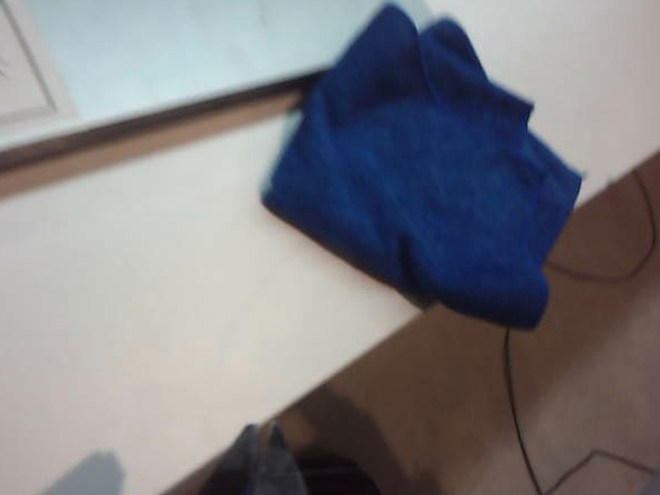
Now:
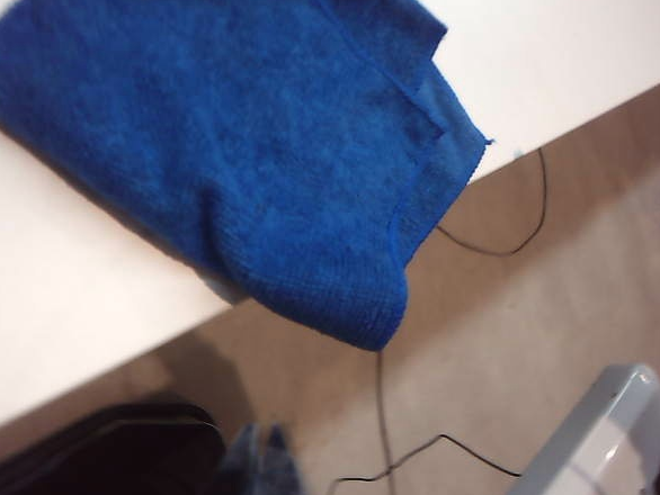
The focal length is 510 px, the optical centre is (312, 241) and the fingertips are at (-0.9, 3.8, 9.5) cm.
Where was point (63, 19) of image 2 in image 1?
[315, 153]
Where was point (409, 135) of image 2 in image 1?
[521, 182]
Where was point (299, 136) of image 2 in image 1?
[445, 196]
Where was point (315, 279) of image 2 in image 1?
[481, 283]
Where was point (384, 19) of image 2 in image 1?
[487, 108]
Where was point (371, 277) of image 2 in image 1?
[519, 277]
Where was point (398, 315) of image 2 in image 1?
[543, 300]
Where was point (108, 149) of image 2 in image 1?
[347, 220]
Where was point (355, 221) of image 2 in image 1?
[495, 245]
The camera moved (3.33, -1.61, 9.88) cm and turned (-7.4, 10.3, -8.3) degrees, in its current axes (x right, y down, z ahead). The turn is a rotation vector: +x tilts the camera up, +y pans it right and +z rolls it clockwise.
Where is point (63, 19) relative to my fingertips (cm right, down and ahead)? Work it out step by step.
Match in image 1: (315, 153)
Lens distortion: small
Without the rotation = (315, 153) rotated by (7.4, -10.3, 8.3) degrees = (240, 76)
Disparity in x = 240 − 63 = 177 px
Pixels from centre = 240 − 312 = -72 px
Depth = (focal length × move right − pixels from centre × move ahead) ÷ disparity = (510 × 3.33 − (-72) × 9.88) ÷ 177 = (1698.3 − (-711.36)) ÷ 177 = 2409.66 ÷ 177 = 13.6 cm
Right of the camera = (x − centre x) × depth ÷ focal length = (63 − 312) × 13.6 ÷ 510 = -6.6 cm
Down from the camera = (y − centre y) × depth ÷ focal length = (19 − 241) × 13.6 ÷ 510 = -5.9 cm
Offset = (right, down, depth) − fingertips = (-6.6, -5.9, 13.6) − (-0.9, 3.8, 9.5) = (-5.7, -9.7, 4.1) cm
Between the fingers? no
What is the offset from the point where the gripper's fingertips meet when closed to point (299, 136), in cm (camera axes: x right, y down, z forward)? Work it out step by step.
Match in image 1: (445, 196)
Lens distortion: small
Without the rotation = (445, 196) rotated by (7.4, -10.3, 8.3) degrees = (362, 144)
Disparity in x = 362 − 299 = 63 px
Pixels from centre = 362 − 312 = 50 px
Depth = (focal length × move right − pixels from centre × move ahead) ÷ disparity = (510 × 3.33 − 50 × 9.88) ÷ 63 = (1698.3 − 494) ÷ 63 = 1204.3 ÷ 63 = 19.1 cm
Right of the camera = (x − centre x) × depth ÷ focal length = (299 − 312) × 19.1 ÷ 510 = -0.5 cm
Down from the camera = (y − centre y) × depth ÷ focal length = (136 − 241) × 19.1 ÷ 510 = -3.9 cm
Offset = (right, down, depth) − fingertips = (-0.5, -3.9, 19.1) − (-0.9, 3.8, 9.5) = (0.4, -7.7, 9.6) cm
Between the fingers? no
